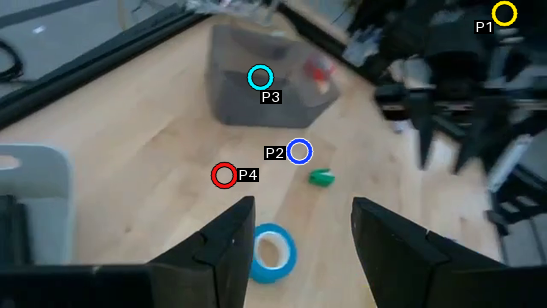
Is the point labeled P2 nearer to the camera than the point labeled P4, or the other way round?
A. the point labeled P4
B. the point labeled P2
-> A.
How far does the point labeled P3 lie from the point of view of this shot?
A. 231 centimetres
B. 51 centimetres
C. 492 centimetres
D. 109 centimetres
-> B.
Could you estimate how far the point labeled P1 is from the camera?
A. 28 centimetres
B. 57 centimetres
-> A.
